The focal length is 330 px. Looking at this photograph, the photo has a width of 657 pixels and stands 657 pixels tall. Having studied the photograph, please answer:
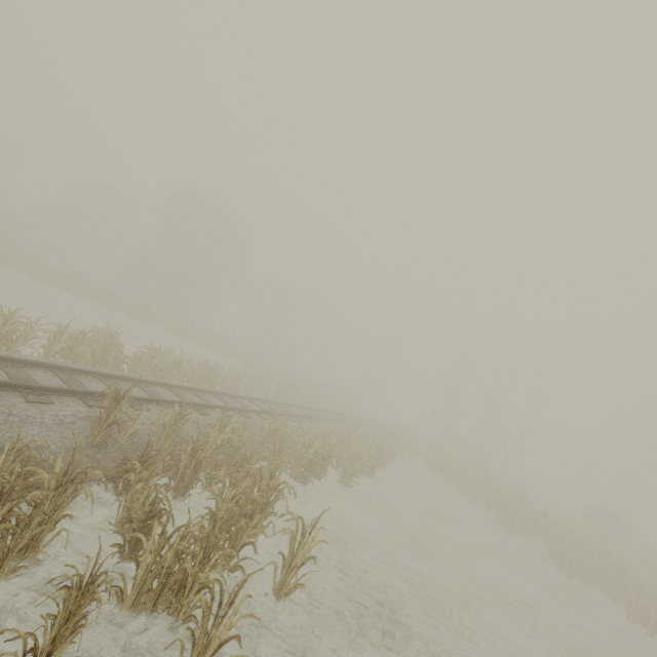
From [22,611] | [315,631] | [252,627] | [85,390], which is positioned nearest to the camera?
[22,611]

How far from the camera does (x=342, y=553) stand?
29.7 ft

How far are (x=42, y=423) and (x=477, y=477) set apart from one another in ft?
86.9

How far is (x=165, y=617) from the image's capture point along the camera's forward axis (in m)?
4.79

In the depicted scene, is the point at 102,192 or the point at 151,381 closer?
the point at 151,381

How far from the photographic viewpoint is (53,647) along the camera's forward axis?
2936 mm

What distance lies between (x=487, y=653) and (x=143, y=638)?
789 centimetres

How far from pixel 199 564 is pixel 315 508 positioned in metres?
6.86

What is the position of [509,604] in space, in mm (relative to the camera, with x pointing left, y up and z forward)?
(-5990, -9112, 10859)

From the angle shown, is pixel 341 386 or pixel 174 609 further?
pixel 341 386

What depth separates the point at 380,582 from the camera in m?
8.55

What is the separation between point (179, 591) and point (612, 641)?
15898mm

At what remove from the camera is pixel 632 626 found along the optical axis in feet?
45.5

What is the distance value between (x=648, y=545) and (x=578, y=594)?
18.5 metres

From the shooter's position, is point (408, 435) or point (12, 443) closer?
point (12, 443)

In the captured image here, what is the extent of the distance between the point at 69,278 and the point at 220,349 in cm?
1356

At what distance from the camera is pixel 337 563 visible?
27.9ft

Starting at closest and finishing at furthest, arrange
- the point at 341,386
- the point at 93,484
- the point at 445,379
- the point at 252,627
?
the point at 252,627, the point at 93,484, the point at 445,379, the point at 341,386

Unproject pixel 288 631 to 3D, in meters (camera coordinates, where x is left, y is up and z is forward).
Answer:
(0.69, -5.29, 5.73)
